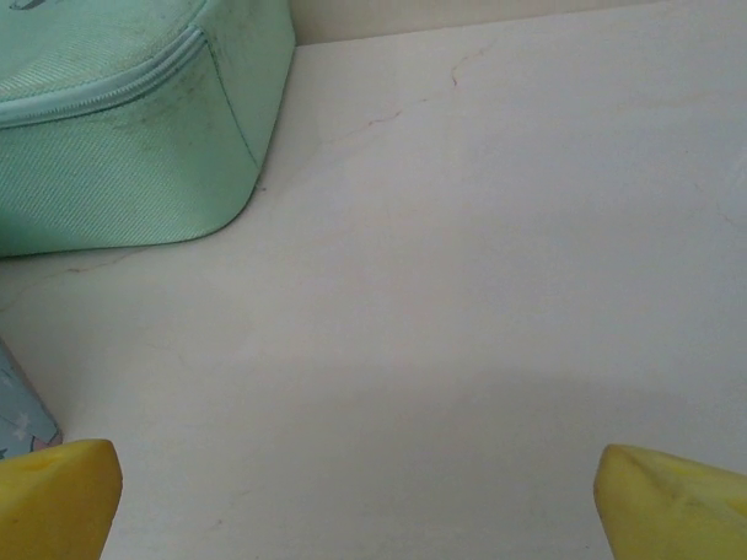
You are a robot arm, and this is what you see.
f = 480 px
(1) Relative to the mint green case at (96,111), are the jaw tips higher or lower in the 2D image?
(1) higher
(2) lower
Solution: 2
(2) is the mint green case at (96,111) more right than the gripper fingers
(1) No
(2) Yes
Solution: 1
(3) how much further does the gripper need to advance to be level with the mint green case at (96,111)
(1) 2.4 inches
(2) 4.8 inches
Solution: 2
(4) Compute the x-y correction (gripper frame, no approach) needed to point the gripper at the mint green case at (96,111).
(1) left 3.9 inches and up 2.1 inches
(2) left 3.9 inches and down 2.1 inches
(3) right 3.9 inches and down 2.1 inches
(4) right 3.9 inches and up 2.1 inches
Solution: 1
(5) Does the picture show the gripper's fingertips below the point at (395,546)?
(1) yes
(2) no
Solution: 2
